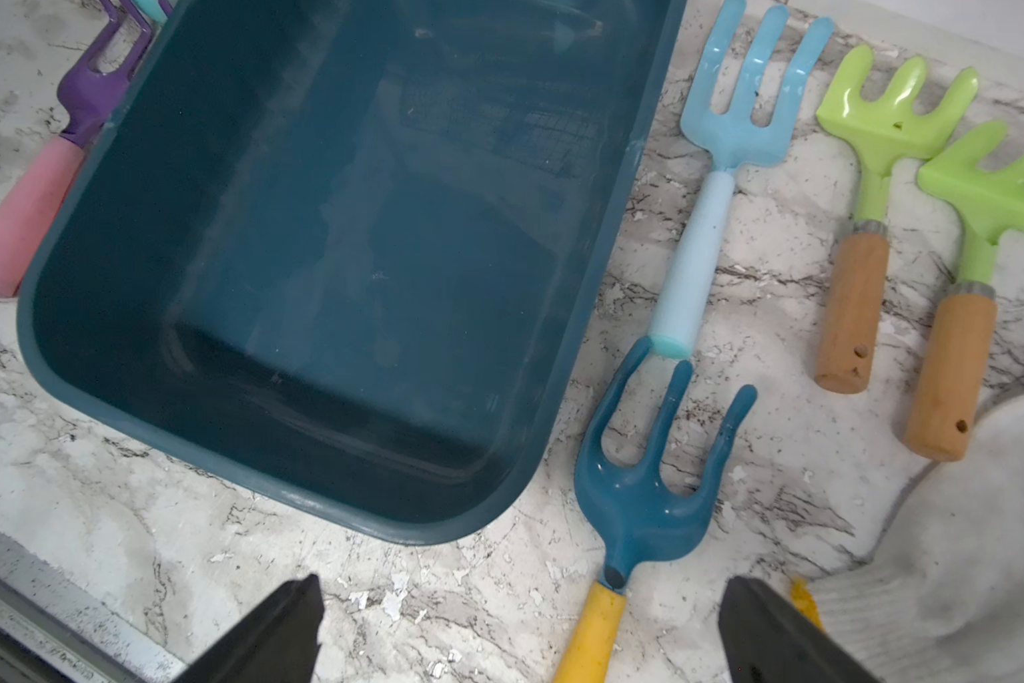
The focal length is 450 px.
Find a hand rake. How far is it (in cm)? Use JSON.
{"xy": [640, 505], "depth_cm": 22.0}
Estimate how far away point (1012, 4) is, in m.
0.266
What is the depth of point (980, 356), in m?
0.217
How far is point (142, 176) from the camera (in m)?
0.229
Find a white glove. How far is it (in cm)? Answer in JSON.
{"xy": [1007, 545], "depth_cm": 20.9}
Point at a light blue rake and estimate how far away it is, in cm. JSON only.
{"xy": [730, 115], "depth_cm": 27.1}
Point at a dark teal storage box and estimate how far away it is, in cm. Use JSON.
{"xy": [317, 235], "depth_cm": 26.9}
